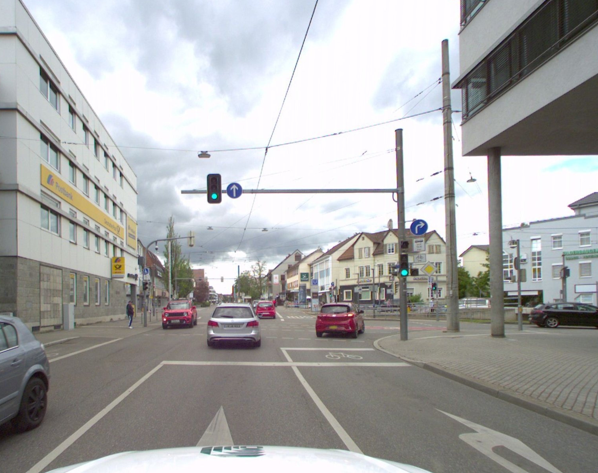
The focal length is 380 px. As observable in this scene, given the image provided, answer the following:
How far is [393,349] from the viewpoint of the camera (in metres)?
12.4

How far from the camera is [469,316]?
34.1 metres

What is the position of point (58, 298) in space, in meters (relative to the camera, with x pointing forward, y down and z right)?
(18.49, 3.13, -13.02)

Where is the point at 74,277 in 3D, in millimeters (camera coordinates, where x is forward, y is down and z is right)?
(21264, 2271, -13690)

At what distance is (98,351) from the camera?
1094 centimetres

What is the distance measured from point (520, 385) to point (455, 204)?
1308cm

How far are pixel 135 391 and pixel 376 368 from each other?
5.59 meters

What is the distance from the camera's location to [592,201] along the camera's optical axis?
49.1m

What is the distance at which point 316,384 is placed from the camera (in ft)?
23.1

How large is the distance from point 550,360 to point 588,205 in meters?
47.1

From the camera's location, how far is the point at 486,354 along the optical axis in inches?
424

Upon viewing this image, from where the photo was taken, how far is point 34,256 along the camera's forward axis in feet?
53.6

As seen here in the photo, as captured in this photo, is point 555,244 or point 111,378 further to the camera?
point 555,244

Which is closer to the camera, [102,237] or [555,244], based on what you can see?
[102,237]

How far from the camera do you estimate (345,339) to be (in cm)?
1567

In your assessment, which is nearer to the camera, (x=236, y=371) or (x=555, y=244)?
(x=236, y=371)

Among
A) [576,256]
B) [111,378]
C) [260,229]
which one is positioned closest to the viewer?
[111,378]

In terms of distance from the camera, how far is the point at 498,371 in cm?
832

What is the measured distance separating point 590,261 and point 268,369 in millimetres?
49278

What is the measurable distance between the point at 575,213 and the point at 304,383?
51.1 meters

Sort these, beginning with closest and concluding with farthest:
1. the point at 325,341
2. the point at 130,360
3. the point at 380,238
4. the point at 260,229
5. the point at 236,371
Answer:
the point at 236,371 < the point at 130,360 < the point at 325,341 < the point at 260,229 < the point at 380,238

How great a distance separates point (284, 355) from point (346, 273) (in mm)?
60383

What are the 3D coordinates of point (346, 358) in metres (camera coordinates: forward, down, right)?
(10.50, 3.28, 1.23)
